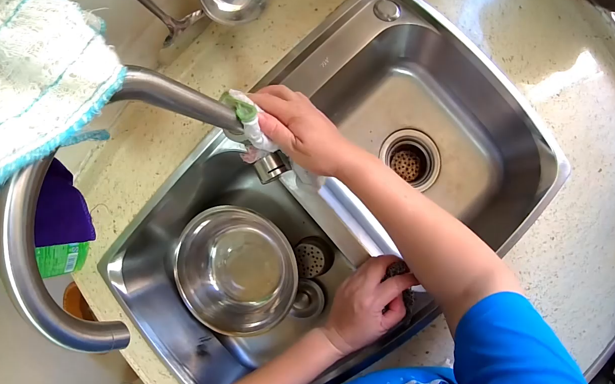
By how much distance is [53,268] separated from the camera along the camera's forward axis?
0.371 metres

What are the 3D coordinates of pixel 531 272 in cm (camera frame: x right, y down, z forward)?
(31.6, 10.5, 33.3)

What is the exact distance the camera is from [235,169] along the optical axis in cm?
53.4

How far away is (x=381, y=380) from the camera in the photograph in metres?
0.241

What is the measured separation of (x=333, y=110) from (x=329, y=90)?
0.034 metres

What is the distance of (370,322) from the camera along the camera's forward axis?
0.321 meters

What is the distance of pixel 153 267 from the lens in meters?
0.534

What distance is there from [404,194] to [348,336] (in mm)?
171

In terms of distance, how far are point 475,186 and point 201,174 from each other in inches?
18.98

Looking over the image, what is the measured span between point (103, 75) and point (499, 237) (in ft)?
1.709

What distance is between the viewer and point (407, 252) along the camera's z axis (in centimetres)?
30.1

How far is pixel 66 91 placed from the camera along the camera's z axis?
0.098 metres

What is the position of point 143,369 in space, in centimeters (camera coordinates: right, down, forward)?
(-28.5, 32.5, 43.3)

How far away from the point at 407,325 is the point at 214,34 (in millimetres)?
486

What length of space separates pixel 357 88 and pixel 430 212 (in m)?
0.286

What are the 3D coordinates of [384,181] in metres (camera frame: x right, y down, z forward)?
(0.077, -0.011, 0.301)

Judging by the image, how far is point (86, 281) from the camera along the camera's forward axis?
45.5cm

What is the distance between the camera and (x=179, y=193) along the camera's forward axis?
537mm
